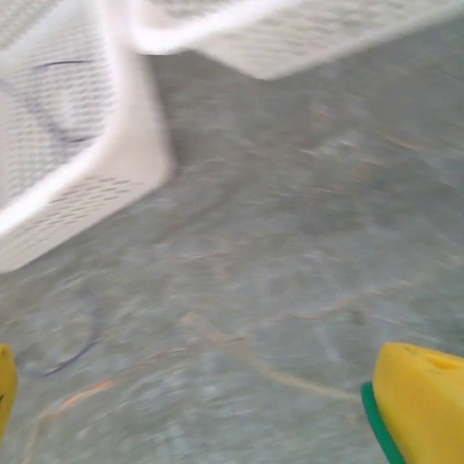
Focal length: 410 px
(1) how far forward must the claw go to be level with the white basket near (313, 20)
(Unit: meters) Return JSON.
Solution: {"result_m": 0.161}
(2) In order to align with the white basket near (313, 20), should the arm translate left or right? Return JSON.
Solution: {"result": "right"}
